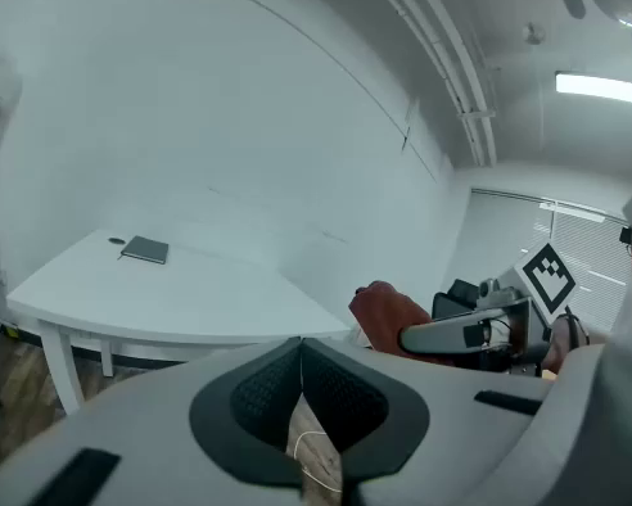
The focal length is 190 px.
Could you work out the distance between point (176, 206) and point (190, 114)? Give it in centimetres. 44.7 centimetres
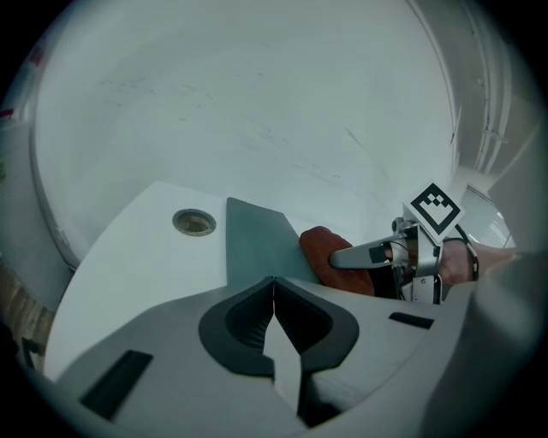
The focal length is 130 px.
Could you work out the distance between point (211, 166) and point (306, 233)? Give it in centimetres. 25.9 centimetres
